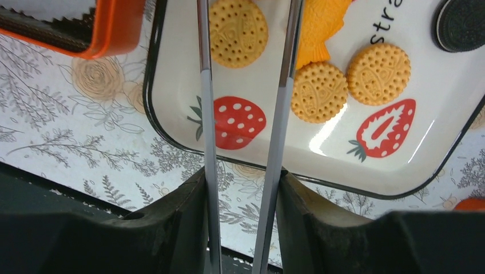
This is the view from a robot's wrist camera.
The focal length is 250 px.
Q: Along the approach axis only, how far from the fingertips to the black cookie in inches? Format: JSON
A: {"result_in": 3.9}
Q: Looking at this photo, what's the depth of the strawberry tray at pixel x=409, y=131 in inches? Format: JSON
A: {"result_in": 8.7}
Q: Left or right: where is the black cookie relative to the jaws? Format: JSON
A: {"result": "right"}
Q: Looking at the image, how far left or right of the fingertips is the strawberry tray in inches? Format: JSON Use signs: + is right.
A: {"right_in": 5.9}
